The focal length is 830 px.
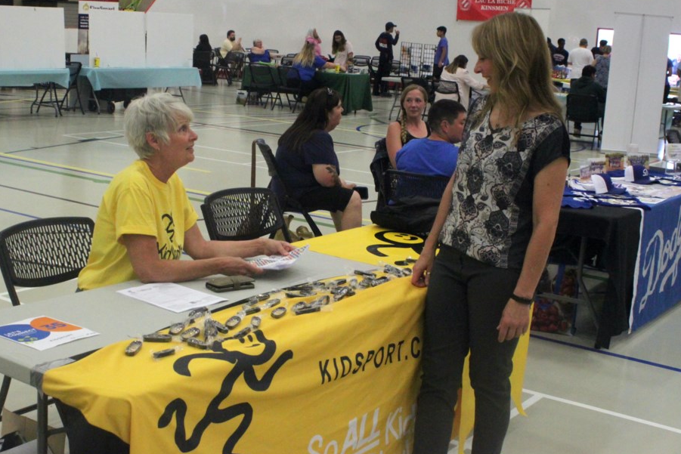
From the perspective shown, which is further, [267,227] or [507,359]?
[267,227]

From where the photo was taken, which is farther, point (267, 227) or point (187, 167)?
point (187, 167)

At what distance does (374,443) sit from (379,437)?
33 mm

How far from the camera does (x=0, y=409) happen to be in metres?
2.62

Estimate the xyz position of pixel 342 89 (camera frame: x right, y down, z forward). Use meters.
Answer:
(0.04, -2.37, 14.25)

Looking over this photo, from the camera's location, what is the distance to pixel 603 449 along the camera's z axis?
299cm

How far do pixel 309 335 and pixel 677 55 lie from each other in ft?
65.0

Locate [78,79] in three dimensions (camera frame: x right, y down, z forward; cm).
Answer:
(-393, -221, 1239)

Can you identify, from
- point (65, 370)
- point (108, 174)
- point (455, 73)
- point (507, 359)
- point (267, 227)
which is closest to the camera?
point (65, 370)

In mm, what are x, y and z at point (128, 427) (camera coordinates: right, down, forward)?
(-424, 400, 1644)

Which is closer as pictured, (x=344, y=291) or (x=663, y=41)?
(x=344, y=291)

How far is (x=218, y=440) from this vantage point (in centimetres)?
185

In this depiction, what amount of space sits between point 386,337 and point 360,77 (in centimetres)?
1218

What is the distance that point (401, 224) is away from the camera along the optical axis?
350 centimetres

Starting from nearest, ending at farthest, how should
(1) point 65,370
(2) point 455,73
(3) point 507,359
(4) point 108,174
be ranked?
(1) point 65,370 < (3) point 507,359 < (4) point 108,174 < (2) point 455,73

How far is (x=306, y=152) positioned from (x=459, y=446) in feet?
7.14

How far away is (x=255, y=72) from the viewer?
48.7 ft

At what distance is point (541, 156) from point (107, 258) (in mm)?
1322

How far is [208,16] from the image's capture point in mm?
20445

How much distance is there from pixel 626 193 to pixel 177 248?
269 centimetres

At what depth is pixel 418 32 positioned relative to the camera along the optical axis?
20.8 meters

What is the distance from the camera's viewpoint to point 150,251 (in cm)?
240

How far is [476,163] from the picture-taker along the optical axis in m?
2.23
